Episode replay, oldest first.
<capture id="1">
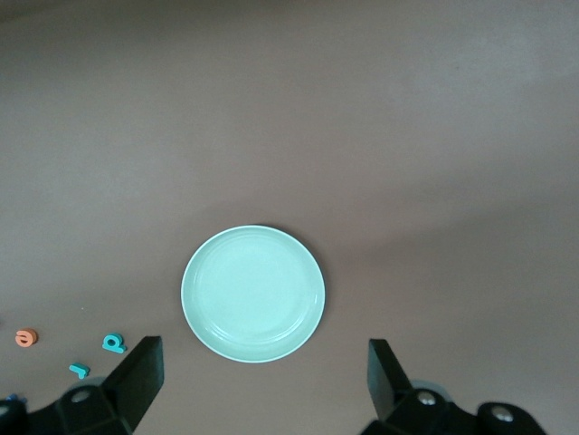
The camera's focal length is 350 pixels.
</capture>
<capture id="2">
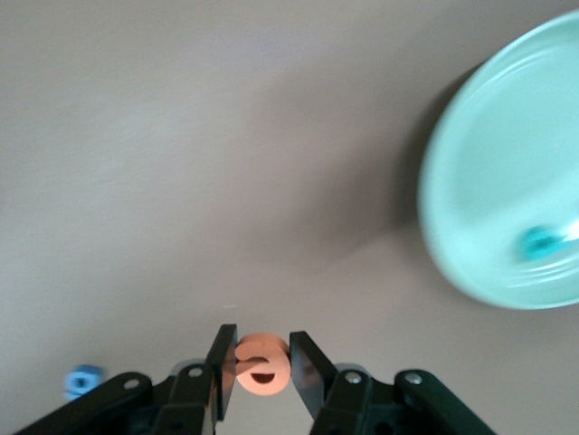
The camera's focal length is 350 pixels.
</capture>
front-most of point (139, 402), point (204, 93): point (139, 402)
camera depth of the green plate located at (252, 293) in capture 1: 0.50 metres
